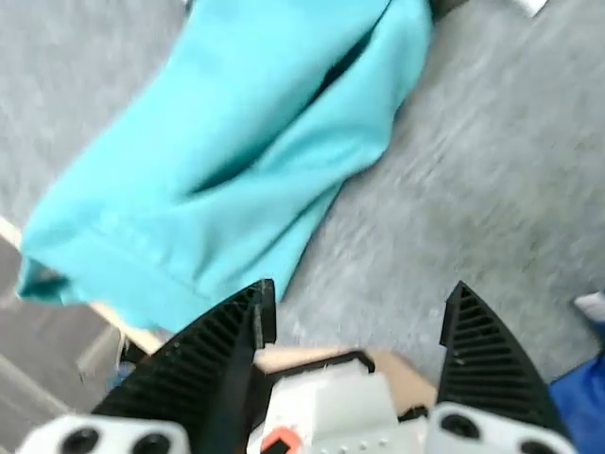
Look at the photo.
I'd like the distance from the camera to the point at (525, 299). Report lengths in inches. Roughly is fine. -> 10 in
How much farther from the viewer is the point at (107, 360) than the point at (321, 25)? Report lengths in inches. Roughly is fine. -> 34 in
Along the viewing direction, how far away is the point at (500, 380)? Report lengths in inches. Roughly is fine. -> 3 in
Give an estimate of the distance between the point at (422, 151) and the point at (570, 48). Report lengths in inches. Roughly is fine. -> 3 in
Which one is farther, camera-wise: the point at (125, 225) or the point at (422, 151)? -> The point at (422, 151)
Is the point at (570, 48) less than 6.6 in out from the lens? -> No
